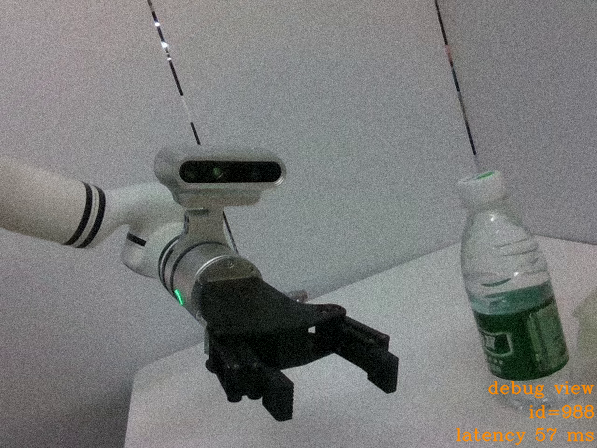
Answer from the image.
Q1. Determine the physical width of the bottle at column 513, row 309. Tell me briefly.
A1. That'd be about 60 mm.

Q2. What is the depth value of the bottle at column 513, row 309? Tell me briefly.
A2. I'd say 406 mm.

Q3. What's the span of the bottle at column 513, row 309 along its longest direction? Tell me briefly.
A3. Approximately 183 mm.

